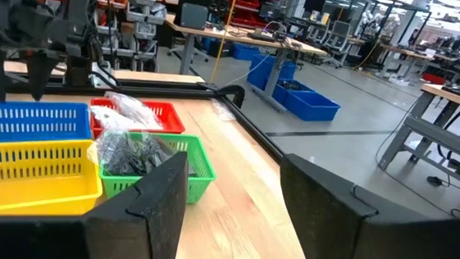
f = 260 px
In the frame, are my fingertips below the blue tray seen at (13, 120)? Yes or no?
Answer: Yes
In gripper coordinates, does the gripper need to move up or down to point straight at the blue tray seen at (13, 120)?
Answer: Down
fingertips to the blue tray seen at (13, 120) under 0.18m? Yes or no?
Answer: No
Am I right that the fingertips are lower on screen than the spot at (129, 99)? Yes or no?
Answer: Yes
